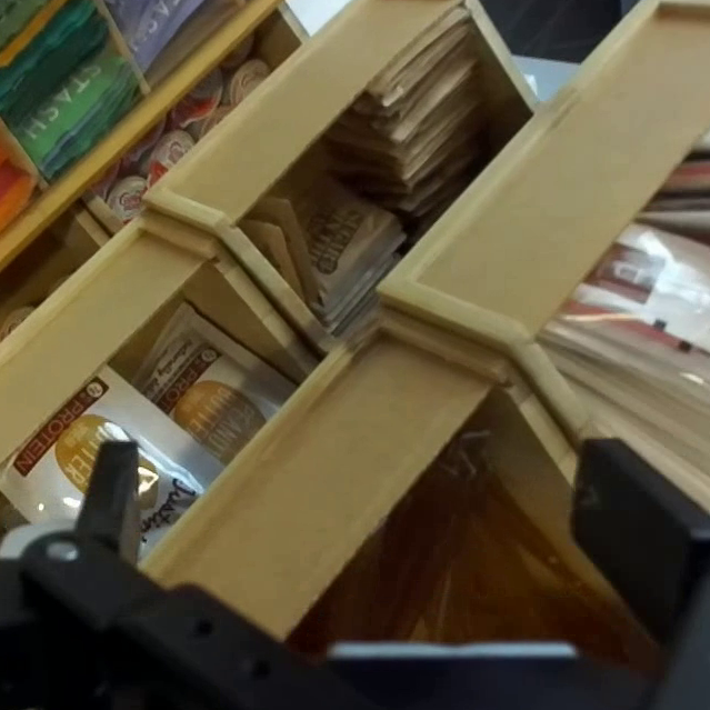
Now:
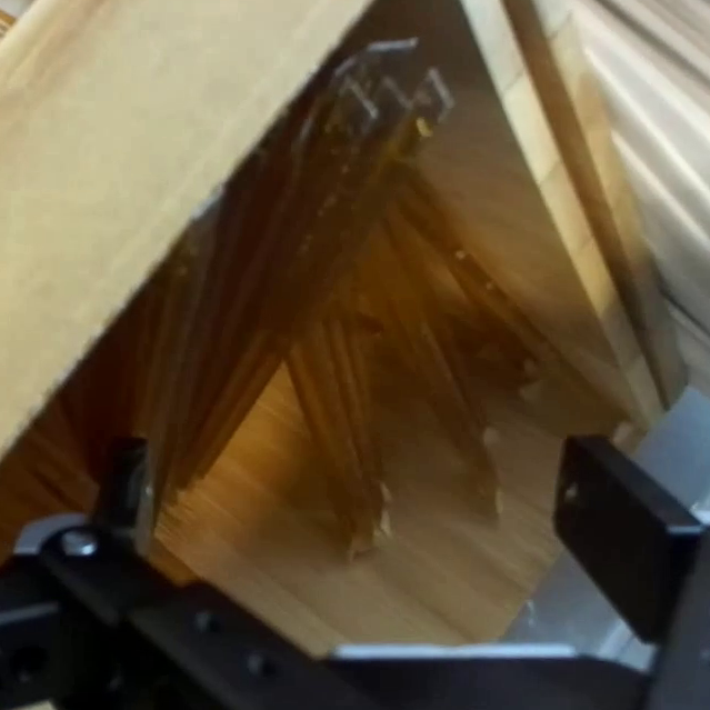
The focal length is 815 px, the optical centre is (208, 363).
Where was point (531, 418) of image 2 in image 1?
hidden
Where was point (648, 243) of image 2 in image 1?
hidden
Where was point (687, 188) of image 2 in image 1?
hidden
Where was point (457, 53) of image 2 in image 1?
[524, 440]
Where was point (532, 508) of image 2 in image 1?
out of view
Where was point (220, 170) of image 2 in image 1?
[385, 508]
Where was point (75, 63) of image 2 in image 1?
[298, 445]
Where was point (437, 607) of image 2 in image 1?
out of view
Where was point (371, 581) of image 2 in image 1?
out of view
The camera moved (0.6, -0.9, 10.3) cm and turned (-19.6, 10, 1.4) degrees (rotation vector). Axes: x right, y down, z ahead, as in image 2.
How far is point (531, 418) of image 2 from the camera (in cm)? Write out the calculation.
In image 1: hidden, so can't triangulate
Depth ≈ 23.7 cm
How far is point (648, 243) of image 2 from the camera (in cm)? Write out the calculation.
In image 1: hidden, so can't triangulate
Depth ≈ 19.0 cm
